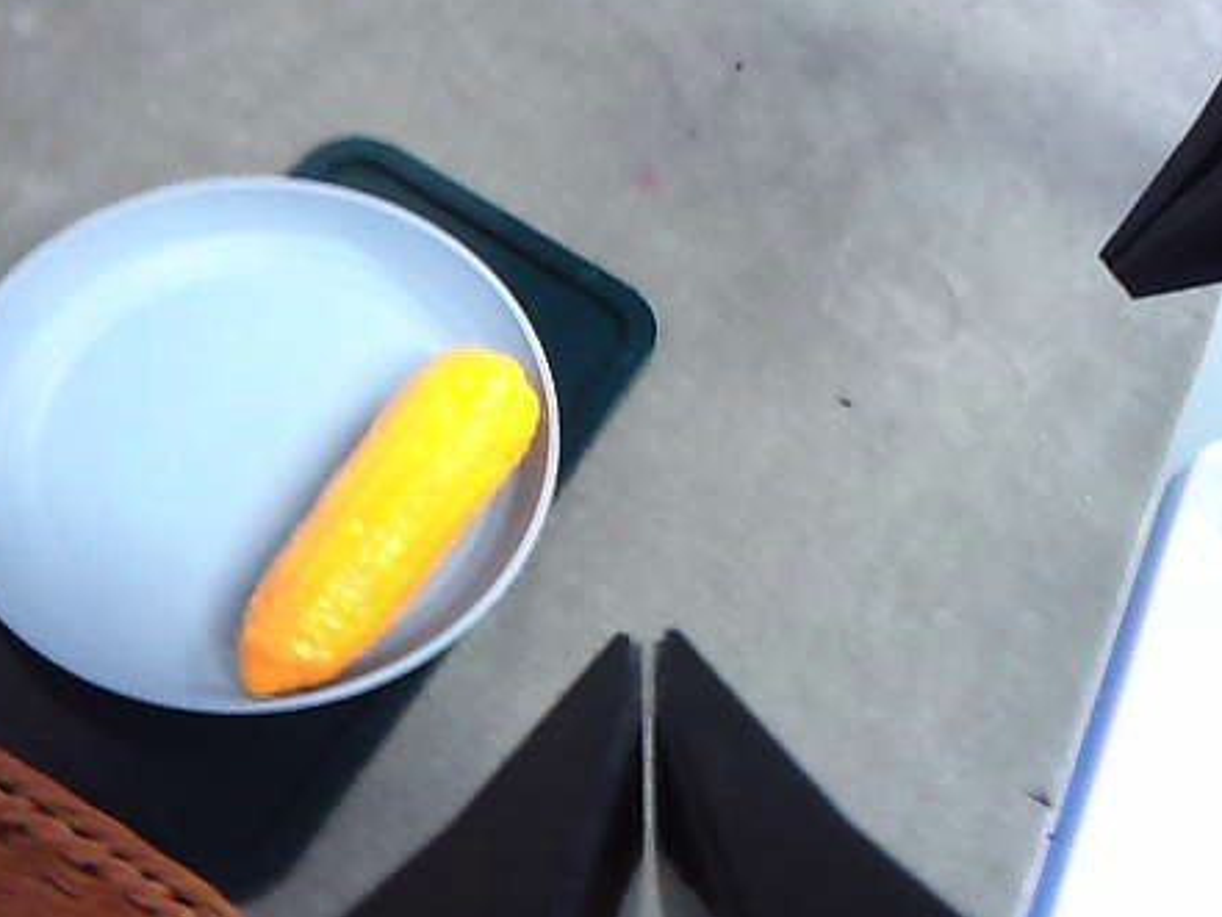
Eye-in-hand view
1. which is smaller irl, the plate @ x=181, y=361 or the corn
the corn
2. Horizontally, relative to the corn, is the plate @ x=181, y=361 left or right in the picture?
left
